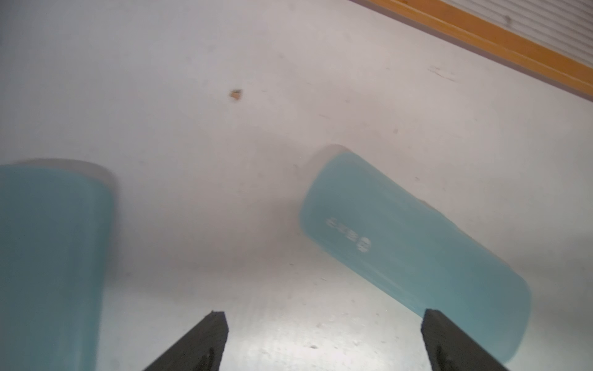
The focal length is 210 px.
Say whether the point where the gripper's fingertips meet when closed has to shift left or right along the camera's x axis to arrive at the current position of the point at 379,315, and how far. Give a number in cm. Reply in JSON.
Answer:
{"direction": "right", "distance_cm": 5.5}

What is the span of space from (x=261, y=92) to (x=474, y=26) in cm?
21.1

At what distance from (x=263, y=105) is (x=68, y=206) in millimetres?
156

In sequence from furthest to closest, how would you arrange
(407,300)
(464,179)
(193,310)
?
(464,179) → (407,300) → (193,310)

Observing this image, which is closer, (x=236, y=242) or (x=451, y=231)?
(x=236, y=242)

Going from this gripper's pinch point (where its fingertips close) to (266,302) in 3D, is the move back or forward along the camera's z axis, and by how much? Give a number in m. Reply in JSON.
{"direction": "forward", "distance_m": 0.065}

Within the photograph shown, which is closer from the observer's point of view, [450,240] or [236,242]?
[236,242]

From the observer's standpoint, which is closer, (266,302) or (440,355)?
(440,355)

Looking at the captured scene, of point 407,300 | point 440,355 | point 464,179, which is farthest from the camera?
point 464,179

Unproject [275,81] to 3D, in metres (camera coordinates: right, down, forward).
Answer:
(-0.033, -0.097, 0.185)

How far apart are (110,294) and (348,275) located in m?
0.173

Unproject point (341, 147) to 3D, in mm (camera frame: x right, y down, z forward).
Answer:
(26, -43, 188)

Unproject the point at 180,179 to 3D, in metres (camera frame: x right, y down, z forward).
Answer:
(-0.103, -0.013, 0.161)

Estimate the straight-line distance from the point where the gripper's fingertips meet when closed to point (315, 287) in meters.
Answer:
0.075

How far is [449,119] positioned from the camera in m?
0.212

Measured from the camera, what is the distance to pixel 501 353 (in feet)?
0.623

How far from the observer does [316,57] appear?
0.637ft

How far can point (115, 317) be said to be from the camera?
0.142m

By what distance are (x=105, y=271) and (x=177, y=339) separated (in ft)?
0.218

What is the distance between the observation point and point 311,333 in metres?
0.164

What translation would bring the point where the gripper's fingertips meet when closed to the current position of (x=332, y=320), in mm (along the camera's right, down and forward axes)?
(15, 42, 73)

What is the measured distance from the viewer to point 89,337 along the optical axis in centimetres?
13.7

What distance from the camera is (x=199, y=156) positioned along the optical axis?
16.5 centimetres

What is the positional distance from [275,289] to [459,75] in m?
0.270

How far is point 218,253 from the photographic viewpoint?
6.24 inches

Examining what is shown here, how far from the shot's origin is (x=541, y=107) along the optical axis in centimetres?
23.6

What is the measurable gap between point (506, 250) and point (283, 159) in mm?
231
